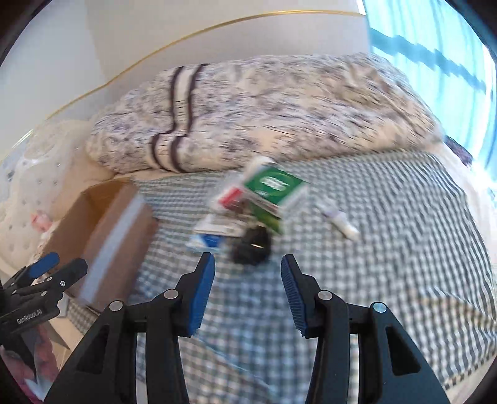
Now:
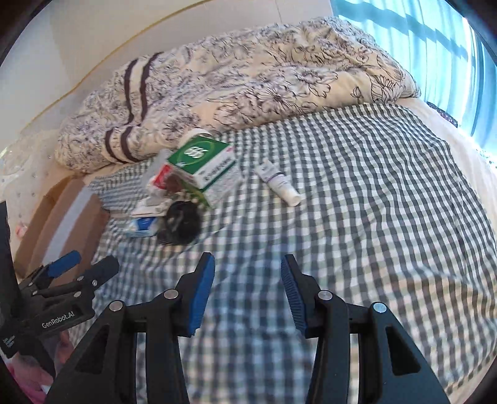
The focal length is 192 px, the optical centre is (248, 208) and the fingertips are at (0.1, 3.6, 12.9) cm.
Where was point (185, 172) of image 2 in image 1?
[266, 201]
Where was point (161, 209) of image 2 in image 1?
[232, 230]
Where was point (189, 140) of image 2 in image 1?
[262, 169]
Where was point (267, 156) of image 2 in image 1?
[326, 192]
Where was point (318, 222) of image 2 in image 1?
[369, 254]
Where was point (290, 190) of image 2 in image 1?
[351, 227]
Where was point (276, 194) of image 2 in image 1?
[338, 228]
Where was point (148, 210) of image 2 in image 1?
[216, 228]
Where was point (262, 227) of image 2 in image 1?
[327, 255]
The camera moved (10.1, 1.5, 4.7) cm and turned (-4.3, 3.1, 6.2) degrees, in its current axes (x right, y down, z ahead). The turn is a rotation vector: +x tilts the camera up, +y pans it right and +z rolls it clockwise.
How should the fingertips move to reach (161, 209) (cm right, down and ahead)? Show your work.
Match in image 1: (232, 230)
Lens distortion: too large to triangulate
Depth ≈ 29.9 cm
Right of the camera ≈ -14.6 cm
Down from the camera ≈ 0.2 cm
From the fingertips = (right, down, depth) - fingertips = (-14.6, 0.2, 29.9) - (0.1, 3.6, 12.9) = (-14.7, -3.4, 17.0) cm
Would the fingertips close on that exact spot? no
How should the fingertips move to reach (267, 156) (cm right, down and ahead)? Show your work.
Match in image 1: (326, 192)
Lens distortion: too large to triangulate
Depth ≈ 34.5 cm
Right of the camera ≈ 3.5 cm
Down from the camera ≈ -9.7 cm
From the fingertips = (right, down, depth) - fingertips = (3.5, -9.7, 34.5) - (0.1, 3.6, 12.9) = (3.4, -13.3, 21.6) cm
Would the fingertips close on that exact spot? no
